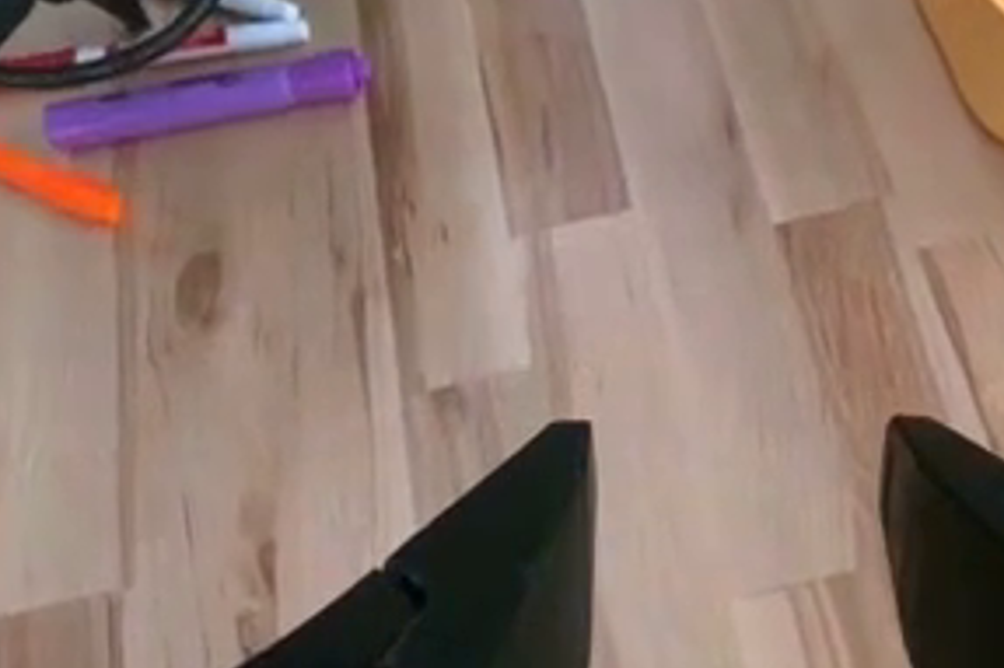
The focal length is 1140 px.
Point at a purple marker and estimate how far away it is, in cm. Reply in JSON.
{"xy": [253, 92], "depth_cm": 42.0}
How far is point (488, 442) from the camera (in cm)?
36.0
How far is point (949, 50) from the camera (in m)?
0.394
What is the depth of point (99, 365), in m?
0.386
